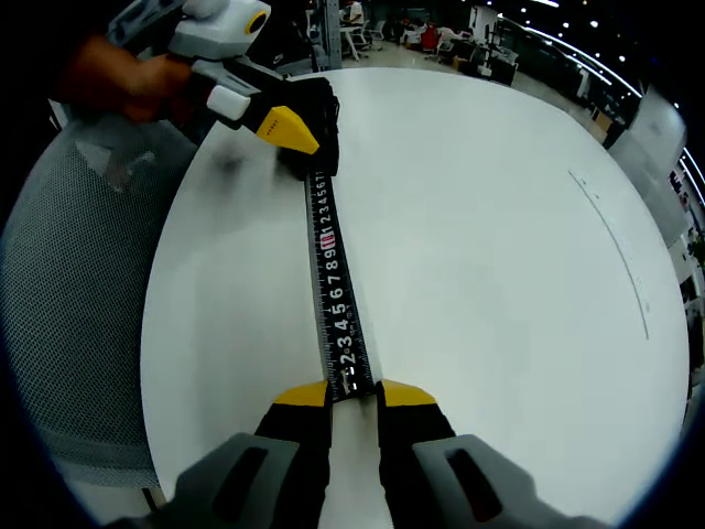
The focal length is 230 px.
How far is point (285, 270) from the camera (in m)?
0.163
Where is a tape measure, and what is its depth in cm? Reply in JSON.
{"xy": [342, 341], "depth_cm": 12.4}
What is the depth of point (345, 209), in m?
0.187
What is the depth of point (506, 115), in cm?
30.9
